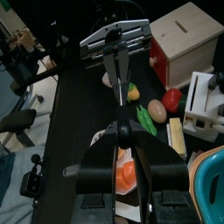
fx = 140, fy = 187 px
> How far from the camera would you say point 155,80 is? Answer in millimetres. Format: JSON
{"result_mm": 530}
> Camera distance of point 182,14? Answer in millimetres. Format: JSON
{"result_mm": 477}
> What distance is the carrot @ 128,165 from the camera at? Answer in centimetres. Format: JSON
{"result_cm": 31.5}
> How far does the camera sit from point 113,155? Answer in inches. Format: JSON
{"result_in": 3.4}
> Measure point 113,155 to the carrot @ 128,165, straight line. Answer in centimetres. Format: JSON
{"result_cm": 24.2}
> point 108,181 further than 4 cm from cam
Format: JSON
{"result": true}
